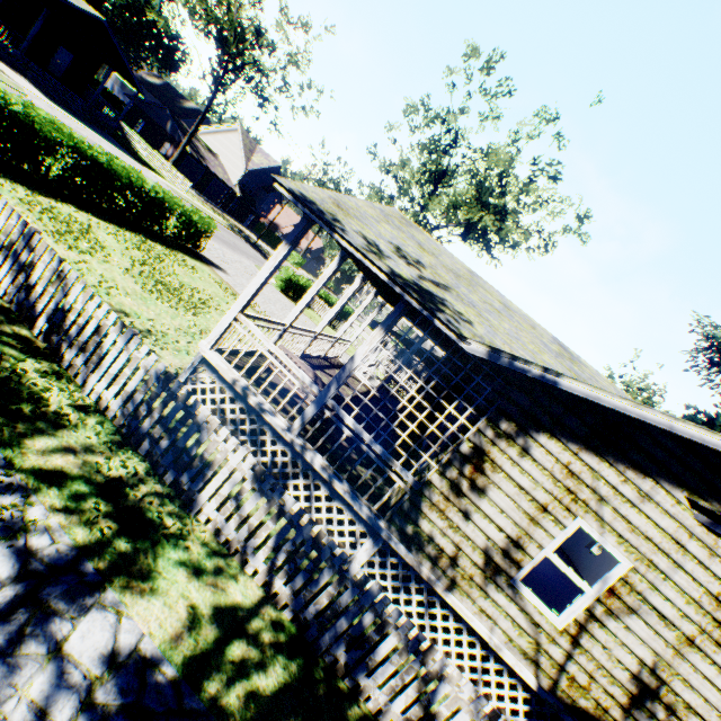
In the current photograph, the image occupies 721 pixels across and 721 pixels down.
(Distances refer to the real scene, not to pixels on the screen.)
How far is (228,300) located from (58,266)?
33.7 feet

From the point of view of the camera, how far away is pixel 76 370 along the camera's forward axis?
557cm

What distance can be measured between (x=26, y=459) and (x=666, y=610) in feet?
30.0

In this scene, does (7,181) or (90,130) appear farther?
(90,130)

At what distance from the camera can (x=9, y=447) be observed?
4.12 meters

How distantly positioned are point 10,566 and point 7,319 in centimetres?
423

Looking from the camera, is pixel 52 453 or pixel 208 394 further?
pixel 208 394

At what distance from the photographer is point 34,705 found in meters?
2.72

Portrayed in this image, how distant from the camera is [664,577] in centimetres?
562

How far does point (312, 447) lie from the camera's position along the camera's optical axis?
6.96 m

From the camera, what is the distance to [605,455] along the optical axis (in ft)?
19.0

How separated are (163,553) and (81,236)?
387 inches

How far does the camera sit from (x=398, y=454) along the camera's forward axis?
11281 millimetres

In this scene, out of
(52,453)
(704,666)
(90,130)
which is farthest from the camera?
(90,130)

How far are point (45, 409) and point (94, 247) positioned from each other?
7350mm

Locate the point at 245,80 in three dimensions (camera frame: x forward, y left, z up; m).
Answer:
(32.53, 10.42, 25.26)

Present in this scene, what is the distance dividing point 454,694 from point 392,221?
947cm

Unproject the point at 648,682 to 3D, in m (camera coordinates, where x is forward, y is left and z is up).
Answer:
(5.66, -4.52, -5.05)

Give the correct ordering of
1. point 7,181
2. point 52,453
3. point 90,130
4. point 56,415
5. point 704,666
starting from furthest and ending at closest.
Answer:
point 90,130
point 7,181
point 704,666
point 56,415
point 52,453

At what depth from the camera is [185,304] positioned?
11.7 m

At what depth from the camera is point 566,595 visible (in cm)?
1189

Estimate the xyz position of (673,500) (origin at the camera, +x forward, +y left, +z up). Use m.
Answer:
(5.61, -4.86, -2.18)

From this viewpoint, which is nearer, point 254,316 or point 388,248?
point 388,248
